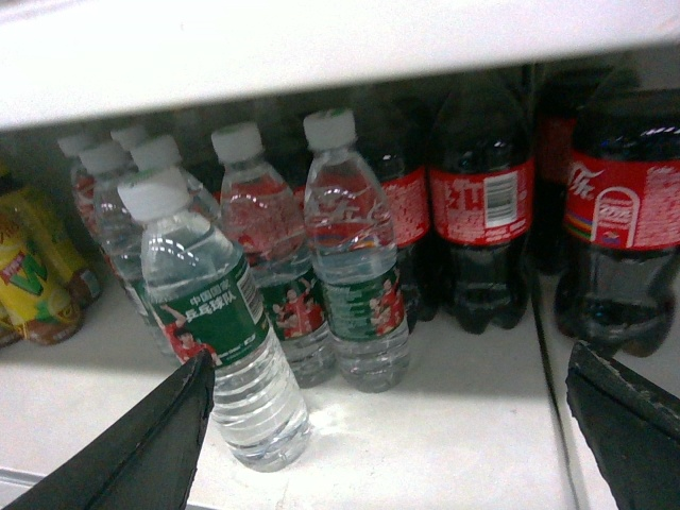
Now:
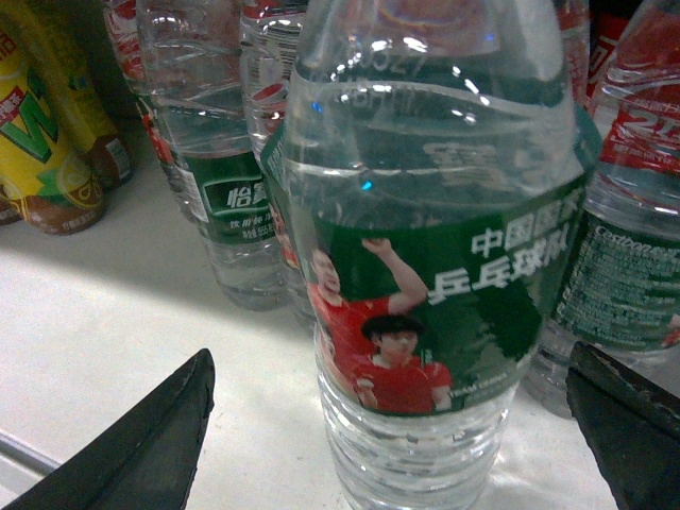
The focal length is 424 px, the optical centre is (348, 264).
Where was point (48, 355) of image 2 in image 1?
[50, 423]
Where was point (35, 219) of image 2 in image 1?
[33, 336]
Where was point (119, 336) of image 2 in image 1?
[98, 402]
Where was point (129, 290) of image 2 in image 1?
[103, 372]
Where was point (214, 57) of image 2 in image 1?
[135, 227]
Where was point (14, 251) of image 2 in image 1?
[17, 362]
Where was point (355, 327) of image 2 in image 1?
[171, 335]
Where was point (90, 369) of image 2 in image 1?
[80, 425]
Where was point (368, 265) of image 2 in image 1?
[165, 312]
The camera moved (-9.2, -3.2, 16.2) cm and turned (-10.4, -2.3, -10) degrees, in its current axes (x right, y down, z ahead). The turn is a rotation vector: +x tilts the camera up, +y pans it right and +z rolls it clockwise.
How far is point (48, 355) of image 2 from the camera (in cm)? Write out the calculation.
Match in image 1: (50, 423)
Lens distortion: small
Corrected for the turn = (50, 423) rotated by (10.4, 2.3, 10) degrees = (70, 289)
Parallax in y = 289 − 355 = -66 px
Pixels from centre = 289 − 264 = 25 px
Depth = (focal length × move down − pixels from centre × move ahead) / parallax = (424 × (-3.2) − 25 × 16.2) / (-66) = (-1356.8 − 405) / (-66) = -1761.8 / (-66) = 26.7 cm
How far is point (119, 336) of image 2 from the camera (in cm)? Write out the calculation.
Match in image 1: (98, 402)
Lens distortion: small
Corrected for the turn = (98, 402) rotated by (10.4, 2.3, 10) degrees = (115, 278)
Parallax in y = 278 − 336 = -58 px
Pixels from centre = 278 − 264 = 14 px
Depth = (focal length × move down − pixels from centre × move ahead) / parallax = (424 × (-3.2) − 14 × 16.2) / (-58) = (-1356.8 − 226.8) / (-58) = -1583.6 / (-58) = 27.3 cm
